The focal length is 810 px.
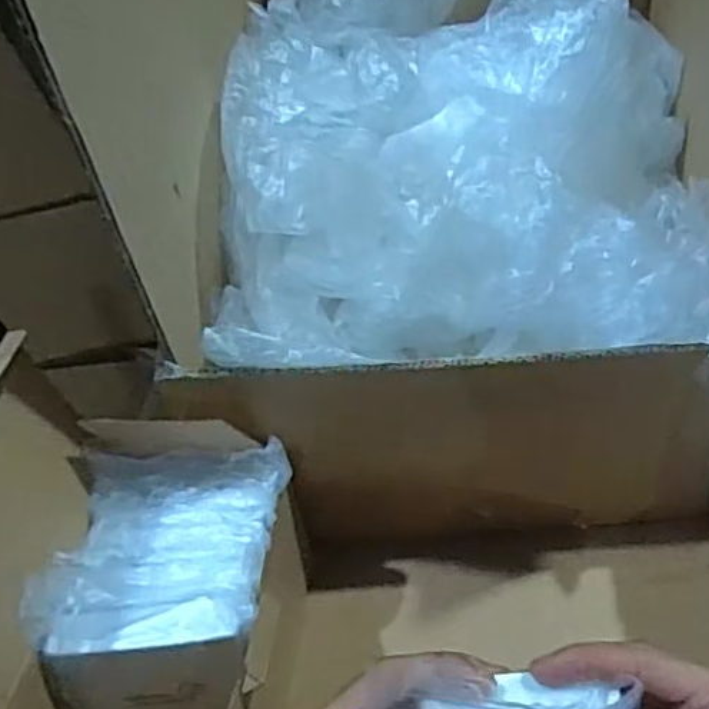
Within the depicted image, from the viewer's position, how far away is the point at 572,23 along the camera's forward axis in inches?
17.65

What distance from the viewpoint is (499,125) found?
0.447 m

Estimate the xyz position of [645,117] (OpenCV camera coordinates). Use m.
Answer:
(0.182, -0.148, 0.490)

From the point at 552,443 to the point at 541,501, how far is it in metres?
0.047

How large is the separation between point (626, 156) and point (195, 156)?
24.8cm

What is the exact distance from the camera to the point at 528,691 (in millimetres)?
336

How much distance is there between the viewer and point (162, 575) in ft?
1.313

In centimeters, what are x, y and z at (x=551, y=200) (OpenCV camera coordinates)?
(10.7, -8.2, 42.9)

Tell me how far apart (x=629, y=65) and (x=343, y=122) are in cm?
17.2

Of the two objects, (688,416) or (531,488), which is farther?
(531,488)

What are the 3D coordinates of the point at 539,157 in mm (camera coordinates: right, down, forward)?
(105, -110, 450)

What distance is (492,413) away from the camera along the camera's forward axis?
43.0 centimetres

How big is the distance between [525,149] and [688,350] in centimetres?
14.6

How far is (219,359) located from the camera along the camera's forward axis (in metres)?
0.416

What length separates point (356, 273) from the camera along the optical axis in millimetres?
469

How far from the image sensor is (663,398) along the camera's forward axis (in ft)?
1.342

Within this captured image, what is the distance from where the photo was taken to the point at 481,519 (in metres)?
0.476

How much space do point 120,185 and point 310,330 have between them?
0.109m

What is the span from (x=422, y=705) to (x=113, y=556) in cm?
16.7
